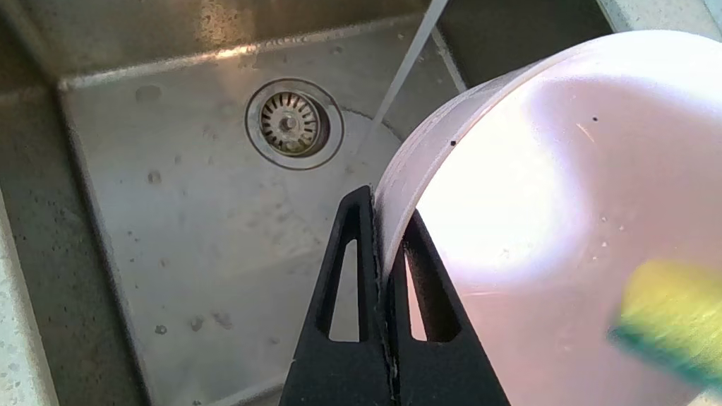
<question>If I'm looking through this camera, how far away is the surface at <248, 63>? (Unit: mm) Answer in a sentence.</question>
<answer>The camera sees the surface at <248, 63> at a depth of 539 millimeters.</answer>
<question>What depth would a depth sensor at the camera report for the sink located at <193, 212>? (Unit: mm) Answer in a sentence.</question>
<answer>From the look of it, the sink located at <193, 212> is 471 millimeters from the camera.</answer>
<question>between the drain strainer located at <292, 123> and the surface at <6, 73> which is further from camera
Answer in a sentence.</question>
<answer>Of the drain strainer located at <292, 123> and the surface at <6, 73>, the camera is farther from the drain strainer located at <292, 123>.</answer>
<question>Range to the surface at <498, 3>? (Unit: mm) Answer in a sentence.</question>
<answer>Seen from the camera, the surface at <498, 3> lies at a depth of 536 millimeters.</answer>
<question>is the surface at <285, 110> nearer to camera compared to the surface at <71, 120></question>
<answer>no</answer>
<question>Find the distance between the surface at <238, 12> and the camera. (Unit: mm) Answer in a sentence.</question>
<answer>Looking through the camera, the surface at <238, 12> is about 492 millimeters away.</answer>
